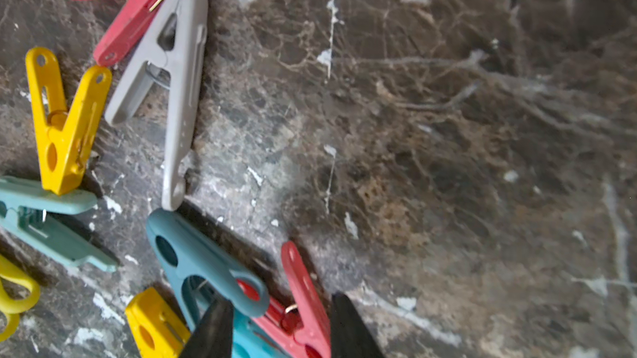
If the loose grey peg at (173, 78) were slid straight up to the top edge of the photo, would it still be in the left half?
yes
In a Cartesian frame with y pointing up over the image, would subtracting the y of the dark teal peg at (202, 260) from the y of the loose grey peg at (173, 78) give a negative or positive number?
positive
